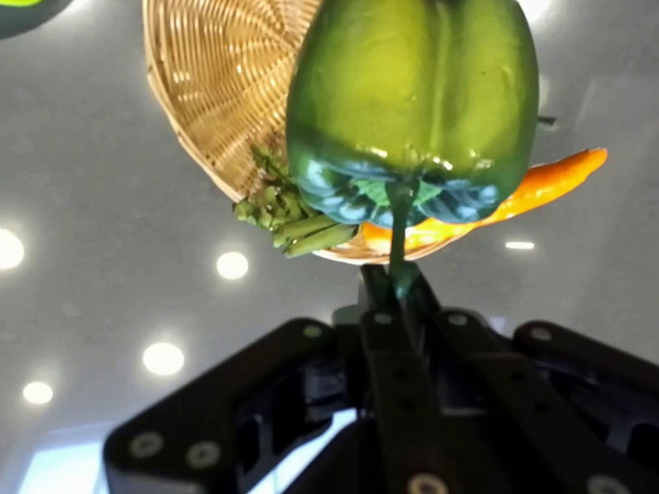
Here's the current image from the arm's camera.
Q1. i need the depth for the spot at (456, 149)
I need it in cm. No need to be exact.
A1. approx. 14 centimeters

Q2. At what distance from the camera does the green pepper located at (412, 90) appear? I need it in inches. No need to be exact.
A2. approx. 6 inches

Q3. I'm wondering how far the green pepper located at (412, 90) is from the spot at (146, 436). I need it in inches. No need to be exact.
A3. approx. 4 inches

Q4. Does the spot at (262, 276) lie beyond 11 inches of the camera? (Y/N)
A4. Y

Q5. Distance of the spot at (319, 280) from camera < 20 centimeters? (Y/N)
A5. N

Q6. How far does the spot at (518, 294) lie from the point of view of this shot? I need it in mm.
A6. approx. 437 millimeters

